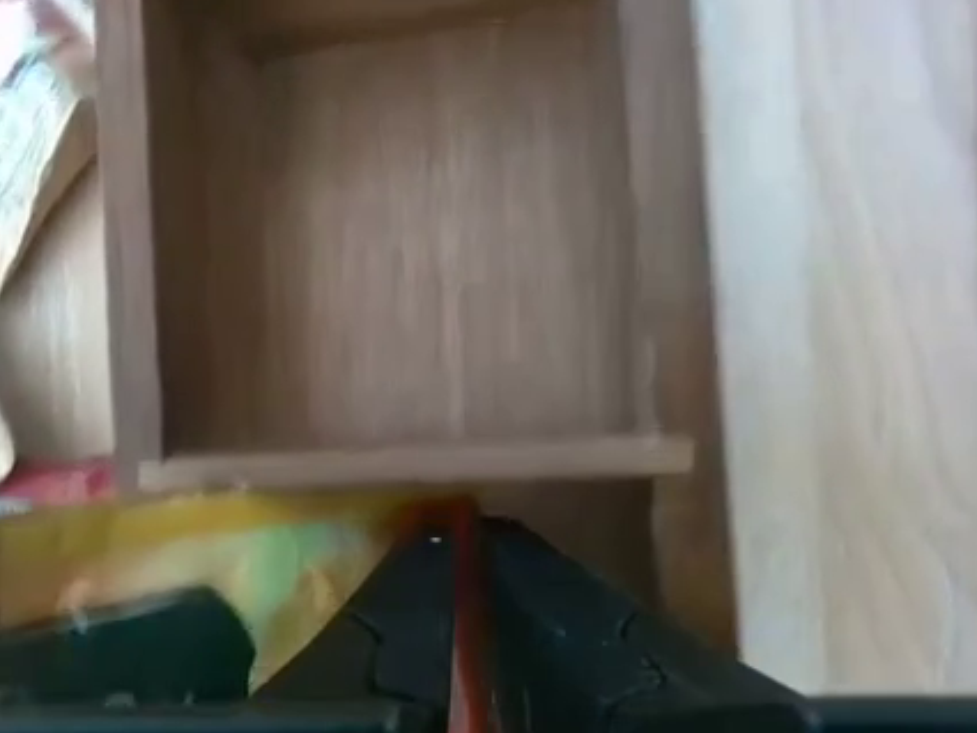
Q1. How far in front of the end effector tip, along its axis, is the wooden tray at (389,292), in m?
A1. 0.038m

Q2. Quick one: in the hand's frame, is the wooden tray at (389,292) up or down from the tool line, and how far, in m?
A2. 0.029m up

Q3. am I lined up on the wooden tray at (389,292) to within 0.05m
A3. yes

